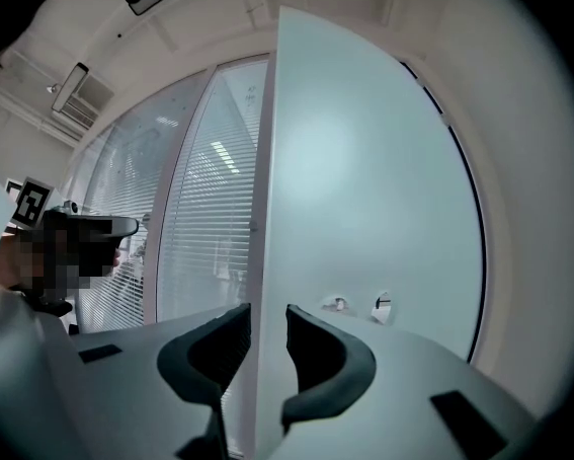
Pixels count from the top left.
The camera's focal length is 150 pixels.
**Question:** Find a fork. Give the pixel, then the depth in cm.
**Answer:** fork not found

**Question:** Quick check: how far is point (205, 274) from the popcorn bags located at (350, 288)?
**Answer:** popcorn bags not found

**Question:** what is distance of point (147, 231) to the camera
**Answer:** 50.4 centimeters

